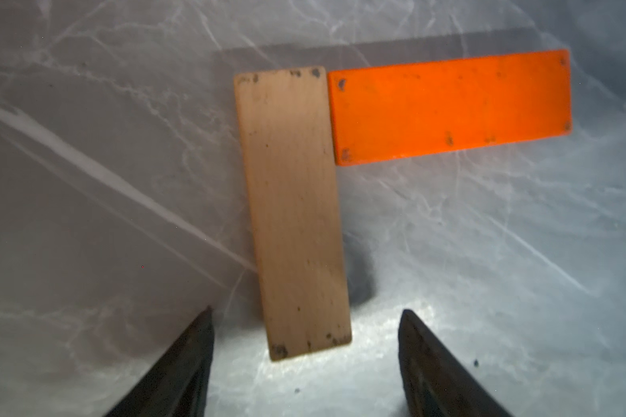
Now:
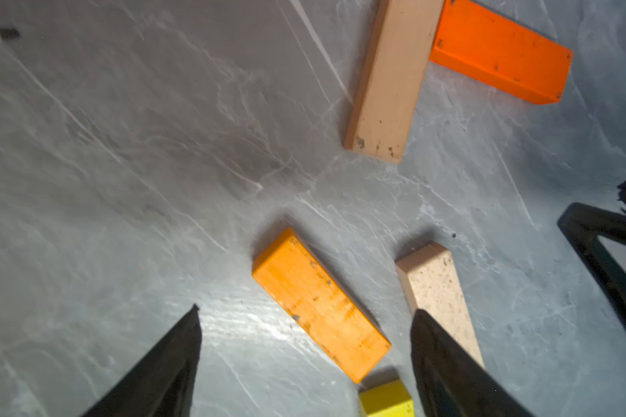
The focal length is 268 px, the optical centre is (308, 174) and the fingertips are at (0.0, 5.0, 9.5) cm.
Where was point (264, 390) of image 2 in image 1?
out of view
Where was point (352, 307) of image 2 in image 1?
out of view
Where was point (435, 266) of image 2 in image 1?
out of view
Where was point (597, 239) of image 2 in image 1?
out of view
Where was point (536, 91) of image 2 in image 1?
[529, 136]
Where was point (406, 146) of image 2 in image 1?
[351, 316]
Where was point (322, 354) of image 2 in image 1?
out of view
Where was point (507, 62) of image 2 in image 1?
[465, 123]
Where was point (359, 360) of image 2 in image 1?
out of view
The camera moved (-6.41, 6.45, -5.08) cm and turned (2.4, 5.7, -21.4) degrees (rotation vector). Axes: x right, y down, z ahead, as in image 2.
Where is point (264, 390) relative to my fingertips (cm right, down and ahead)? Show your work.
Same point in image 1: out of view, so can't triangulate
Depth by eye ~ 15.4 cm
Right of the camera ~ -2.5 cm
Down from the camera ~ 11.7 cm
Offset = (right, down, depth) - fingertips = (-2.5, 11.7, 15.4) - (0.0, 5.0, 9.5) = (-2.5, 6.7, 5.9) cm
If I closed now, would that point be between the fingertips? no
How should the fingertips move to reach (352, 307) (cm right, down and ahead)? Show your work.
Same point in image 1: out of view, so can't triangulate
Depth by eye ~ 14.4 cm
Right of the camera ~ 2.4 cm
Down from the camera ~ 6.7 cm
Offset = (right, down, depth) - fingertips = (2.4, 6.7, 14.4) - (0.0, 5.0, 9.5) = (2.4, 1.7, 4.9) cm
If I closed now, would that point be between the fingertips? no
